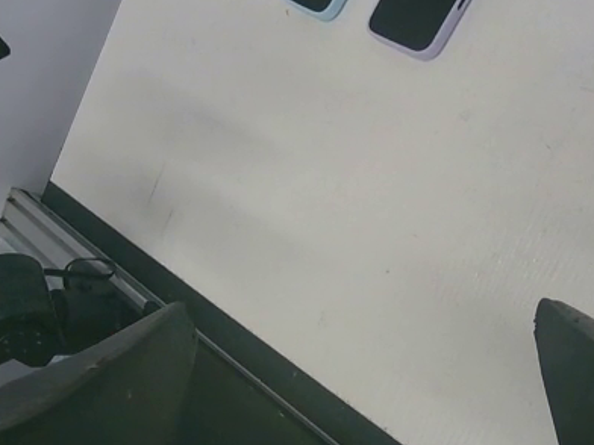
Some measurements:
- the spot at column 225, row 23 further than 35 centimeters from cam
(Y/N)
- Y
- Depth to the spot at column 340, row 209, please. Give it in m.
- 0.471 meters
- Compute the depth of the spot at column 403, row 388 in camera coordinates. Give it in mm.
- 403 millimeters
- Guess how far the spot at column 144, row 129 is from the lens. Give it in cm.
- 66.8 centimeters
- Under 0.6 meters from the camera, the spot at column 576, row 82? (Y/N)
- Y
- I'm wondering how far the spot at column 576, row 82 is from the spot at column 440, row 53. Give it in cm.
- 10.9 centimeters
